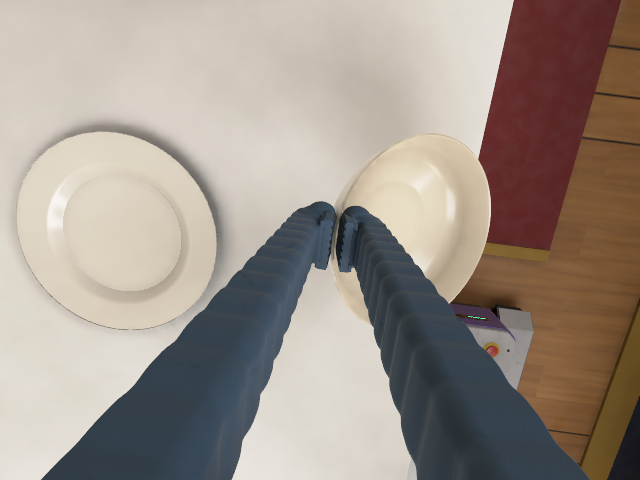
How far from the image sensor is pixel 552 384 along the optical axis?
1.377m

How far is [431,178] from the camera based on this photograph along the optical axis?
375 millimetres

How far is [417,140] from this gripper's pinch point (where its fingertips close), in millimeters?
106

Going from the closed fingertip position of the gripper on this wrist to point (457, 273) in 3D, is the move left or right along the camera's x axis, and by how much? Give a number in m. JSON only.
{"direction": "right", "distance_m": 0.129}

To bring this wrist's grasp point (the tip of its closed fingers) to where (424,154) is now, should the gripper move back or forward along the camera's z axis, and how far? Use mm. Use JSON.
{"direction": "forward", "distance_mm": 51}

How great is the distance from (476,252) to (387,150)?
0.162 meters

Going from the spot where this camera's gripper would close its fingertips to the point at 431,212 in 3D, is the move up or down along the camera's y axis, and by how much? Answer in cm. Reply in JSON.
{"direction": "up", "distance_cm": 2.5}

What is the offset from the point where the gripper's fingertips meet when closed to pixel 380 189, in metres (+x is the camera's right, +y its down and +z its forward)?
(0.044, -0.044, 0.055)

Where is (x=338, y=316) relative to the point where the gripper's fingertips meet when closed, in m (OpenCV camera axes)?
(0.014, 0.116, 0.256)

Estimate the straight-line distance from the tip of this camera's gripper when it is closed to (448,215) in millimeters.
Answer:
154

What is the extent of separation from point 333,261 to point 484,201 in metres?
0.173

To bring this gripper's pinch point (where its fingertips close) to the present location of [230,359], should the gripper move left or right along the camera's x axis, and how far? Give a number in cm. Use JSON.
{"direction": "left", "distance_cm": 3.5}

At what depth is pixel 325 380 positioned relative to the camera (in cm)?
58.6

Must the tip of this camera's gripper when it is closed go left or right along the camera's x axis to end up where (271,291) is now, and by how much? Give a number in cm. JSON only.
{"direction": "left", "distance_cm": 3.0}

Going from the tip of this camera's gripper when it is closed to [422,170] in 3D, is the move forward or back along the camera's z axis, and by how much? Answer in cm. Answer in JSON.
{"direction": "forward", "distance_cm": 6.4}

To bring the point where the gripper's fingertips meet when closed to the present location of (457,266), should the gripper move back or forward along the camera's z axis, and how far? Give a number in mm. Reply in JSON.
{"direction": "forward", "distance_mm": 92}

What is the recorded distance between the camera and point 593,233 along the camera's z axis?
1238 millimetres

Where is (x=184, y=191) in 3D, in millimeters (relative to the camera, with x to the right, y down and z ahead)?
(-180, -64, 506)

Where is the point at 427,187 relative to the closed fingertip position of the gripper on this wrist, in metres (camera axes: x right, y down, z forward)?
(0.094, -0.048, 0.077)

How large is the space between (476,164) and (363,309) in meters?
0.168
